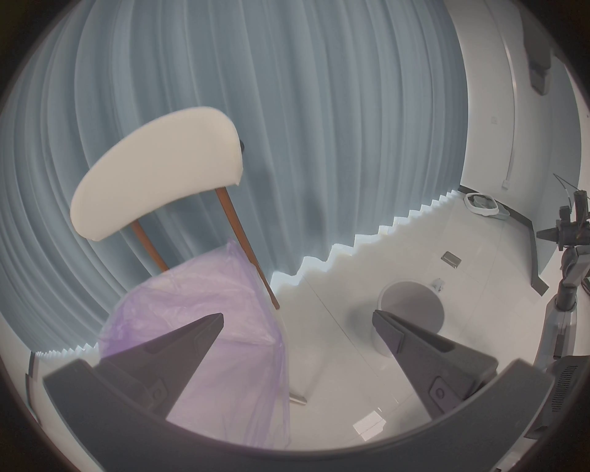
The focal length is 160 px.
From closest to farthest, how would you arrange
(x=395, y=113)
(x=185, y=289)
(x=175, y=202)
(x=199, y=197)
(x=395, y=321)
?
1. (x=395, y=321)
2. (x=185, y=289)
3. (x=175, y=202)
4. (x=199, y=197)
5. (x=395, y=113)

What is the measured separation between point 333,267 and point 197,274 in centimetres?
73.4

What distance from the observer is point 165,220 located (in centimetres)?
47.2

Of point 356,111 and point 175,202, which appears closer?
point 175,202

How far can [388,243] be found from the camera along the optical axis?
3.168 feet

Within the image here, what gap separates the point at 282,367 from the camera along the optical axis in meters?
0.173

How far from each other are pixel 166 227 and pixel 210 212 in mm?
183

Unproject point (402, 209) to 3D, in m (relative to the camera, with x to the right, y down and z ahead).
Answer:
(0.833, -0.207, 1.083)

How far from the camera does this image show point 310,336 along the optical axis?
596mm

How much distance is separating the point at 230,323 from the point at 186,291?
13.3 cm

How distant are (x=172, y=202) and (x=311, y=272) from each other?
735 mm

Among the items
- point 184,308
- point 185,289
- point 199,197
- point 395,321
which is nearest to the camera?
point 395,321

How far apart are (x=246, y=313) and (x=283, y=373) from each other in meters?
0.120

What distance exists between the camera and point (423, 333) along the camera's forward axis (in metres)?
0.052

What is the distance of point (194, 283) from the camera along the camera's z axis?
295mm

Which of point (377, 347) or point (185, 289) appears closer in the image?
point (185, 289)

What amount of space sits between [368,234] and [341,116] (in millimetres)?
732

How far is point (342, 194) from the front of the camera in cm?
80.3

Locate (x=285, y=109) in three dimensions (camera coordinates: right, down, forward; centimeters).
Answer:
(-3.8, -48.4, 51.1)

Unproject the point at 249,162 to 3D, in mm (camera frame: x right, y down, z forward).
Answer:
(-168, -271, 539)

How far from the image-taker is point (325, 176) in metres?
0.626

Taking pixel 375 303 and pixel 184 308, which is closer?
pixel 184 308

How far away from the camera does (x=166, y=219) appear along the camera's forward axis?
0.462 m
